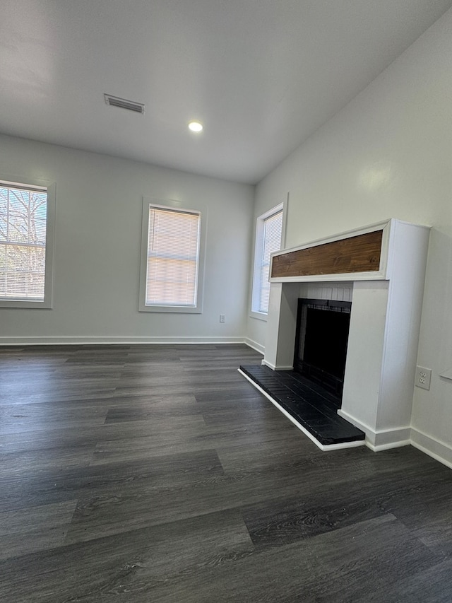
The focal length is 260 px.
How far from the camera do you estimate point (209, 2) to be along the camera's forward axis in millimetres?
1694

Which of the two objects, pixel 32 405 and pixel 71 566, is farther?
pixel 32 405

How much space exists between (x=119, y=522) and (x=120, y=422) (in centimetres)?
83

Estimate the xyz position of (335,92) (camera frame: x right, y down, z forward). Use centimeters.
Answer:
(100, -190, 237)

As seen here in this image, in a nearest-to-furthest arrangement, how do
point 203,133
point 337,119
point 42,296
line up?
point 337,119
point 203,133
point 42,296

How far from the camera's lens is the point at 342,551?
3.23 feet

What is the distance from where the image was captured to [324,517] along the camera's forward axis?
113 centimetres

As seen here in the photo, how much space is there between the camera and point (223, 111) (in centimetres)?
269

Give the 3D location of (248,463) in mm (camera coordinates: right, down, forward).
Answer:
(125, 909, 1459)

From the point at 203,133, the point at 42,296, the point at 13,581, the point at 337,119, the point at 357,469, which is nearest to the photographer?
the point at 13,581

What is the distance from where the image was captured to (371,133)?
7.24 ft

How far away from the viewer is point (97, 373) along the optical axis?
8.97 feet

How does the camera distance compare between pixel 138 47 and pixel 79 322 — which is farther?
pixel 79 322

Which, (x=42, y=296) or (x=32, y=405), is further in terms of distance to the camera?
(x=42, y=296)

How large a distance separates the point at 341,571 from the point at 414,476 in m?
0.83

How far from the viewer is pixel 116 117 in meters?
2.90

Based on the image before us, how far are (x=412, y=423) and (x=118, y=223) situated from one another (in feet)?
13.6

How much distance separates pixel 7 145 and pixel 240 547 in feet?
16.0

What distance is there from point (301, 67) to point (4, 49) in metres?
2.43

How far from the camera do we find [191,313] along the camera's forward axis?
4387 mm

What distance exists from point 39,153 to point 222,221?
274cm

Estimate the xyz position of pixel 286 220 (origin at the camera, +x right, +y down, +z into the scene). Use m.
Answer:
(0.82, -1.09, 3.52)

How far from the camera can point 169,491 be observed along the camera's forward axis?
1.23 meters
